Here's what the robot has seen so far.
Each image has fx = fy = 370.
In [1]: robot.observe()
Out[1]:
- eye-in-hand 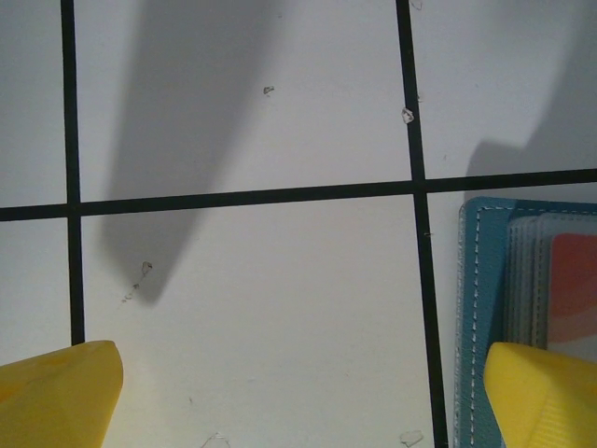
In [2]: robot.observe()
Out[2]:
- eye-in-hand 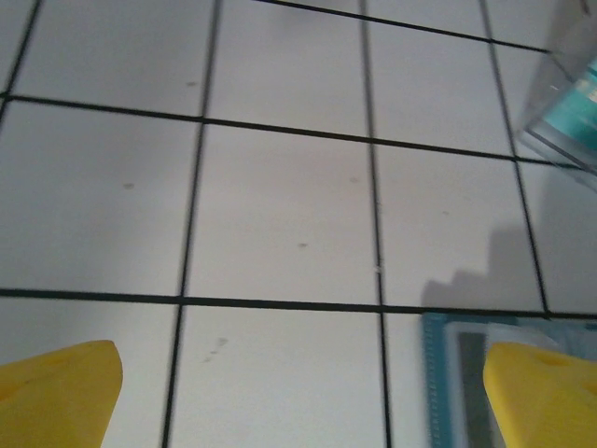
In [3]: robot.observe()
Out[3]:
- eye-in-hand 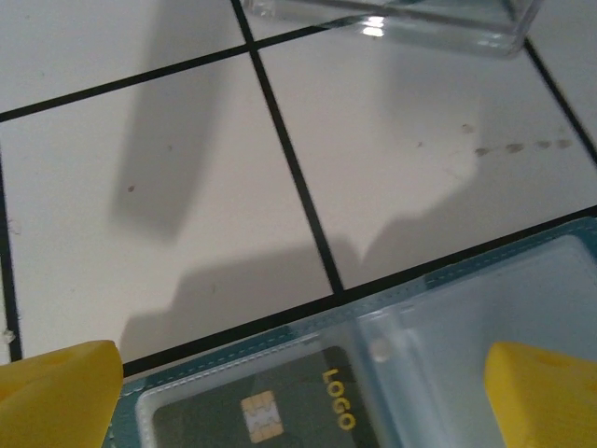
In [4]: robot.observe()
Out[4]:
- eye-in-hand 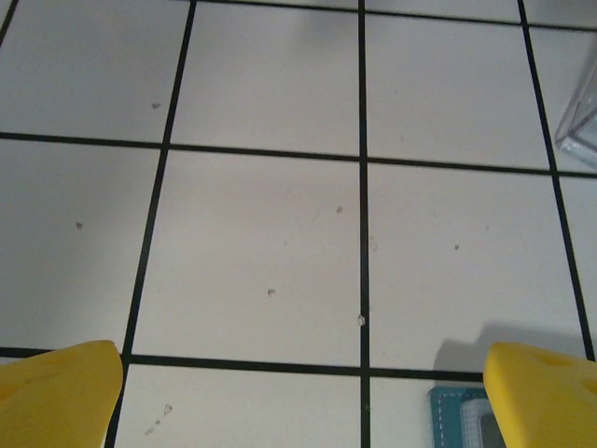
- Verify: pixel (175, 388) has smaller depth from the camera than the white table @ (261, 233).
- Yes
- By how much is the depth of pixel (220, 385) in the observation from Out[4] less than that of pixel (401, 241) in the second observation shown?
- 5.5cm
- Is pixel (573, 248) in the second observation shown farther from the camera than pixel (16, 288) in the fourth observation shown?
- Yes
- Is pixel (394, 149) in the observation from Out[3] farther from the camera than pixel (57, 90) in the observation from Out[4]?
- No
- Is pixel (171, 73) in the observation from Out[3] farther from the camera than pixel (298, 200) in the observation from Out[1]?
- Yes
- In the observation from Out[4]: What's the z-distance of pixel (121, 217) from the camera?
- Around 17.1cm
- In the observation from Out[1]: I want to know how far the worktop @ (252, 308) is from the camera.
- Around 10.4cm
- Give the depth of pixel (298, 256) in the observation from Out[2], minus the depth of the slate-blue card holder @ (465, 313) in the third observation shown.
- 7.9cm
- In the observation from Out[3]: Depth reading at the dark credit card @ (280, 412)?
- Around 9.8cm
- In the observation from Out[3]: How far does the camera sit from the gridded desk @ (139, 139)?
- Around 13.1cm
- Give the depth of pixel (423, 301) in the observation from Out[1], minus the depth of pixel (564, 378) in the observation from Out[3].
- 3.3cm
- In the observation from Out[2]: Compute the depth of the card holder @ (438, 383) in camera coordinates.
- Around 18.0cm
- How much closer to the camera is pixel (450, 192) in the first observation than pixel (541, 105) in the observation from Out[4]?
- 9.7cm
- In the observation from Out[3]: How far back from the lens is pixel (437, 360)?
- Around 10.9cm
